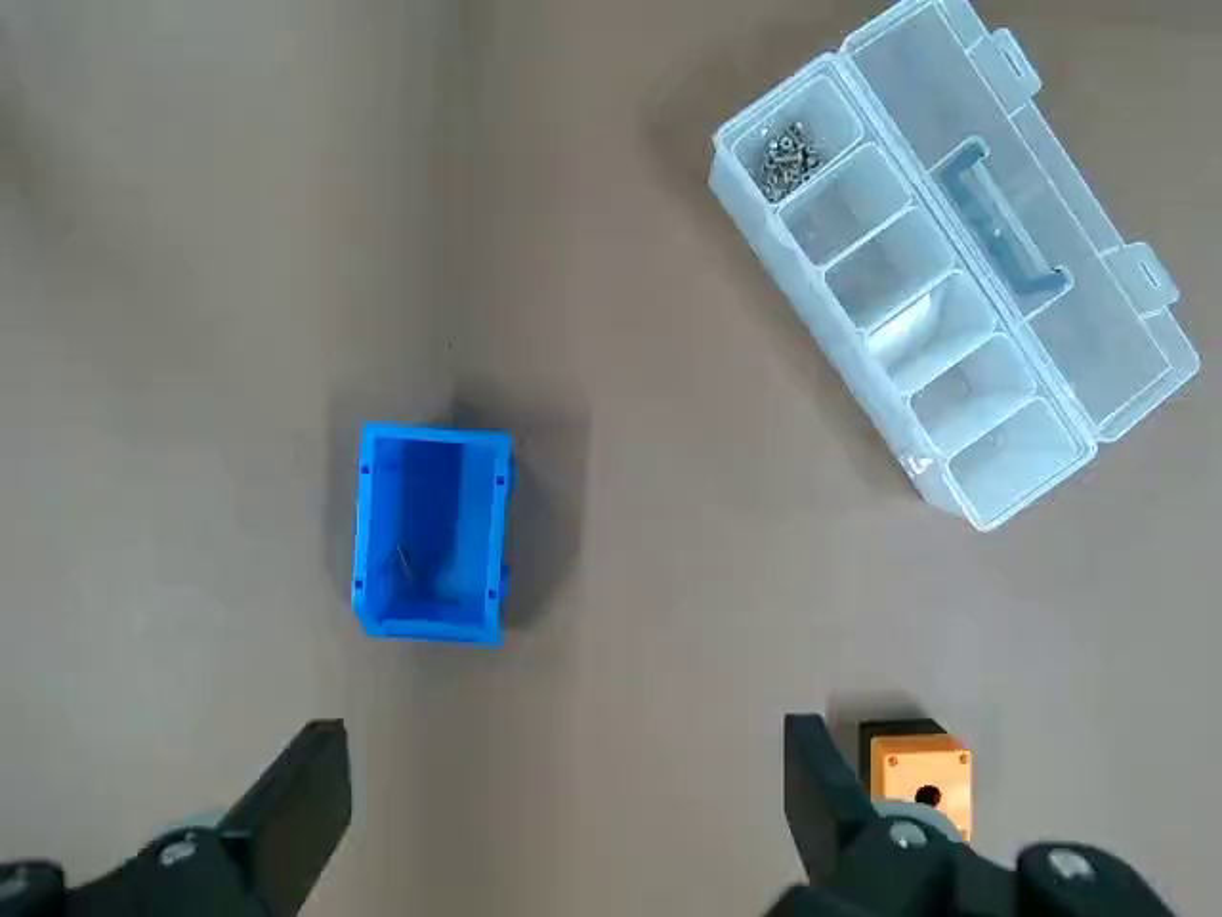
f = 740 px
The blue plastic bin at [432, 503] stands 8 cm high.
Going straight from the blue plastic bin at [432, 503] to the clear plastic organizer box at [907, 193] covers 45 cm.
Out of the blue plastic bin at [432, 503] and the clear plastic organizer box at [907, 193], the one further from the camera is the blue plastic bin.
